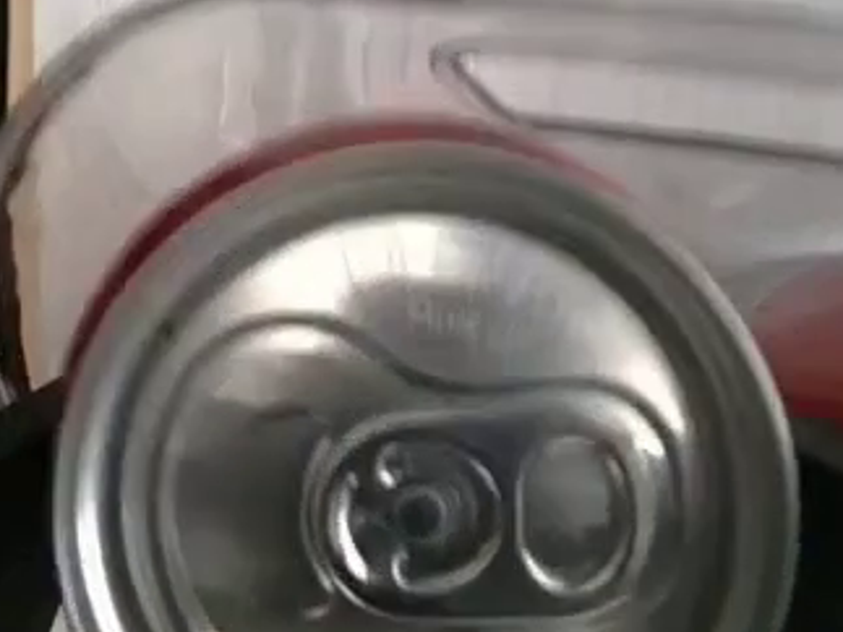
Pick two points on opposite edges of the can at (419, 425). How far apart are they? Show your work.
Actual span ≈ 6.7 cm
Edges: (63, 425), (784, 425)
Span in the image = 784 - 63 = 721 px
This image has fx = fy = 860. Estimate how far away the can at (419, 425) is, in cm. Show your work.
Distance = focal length × actual span / span in the image = 860 × 6.7 / 721 = 8.0 cm
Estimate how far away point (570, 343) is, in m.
0.079
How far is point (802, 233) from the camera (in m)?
0.192
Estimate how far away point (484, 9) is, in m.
0.196
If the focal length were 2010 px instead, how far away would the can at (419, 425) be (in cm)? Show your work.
Distance = focal length × actual span / span in the image = 2010 × 6.7 / 721 = 18.7 cm
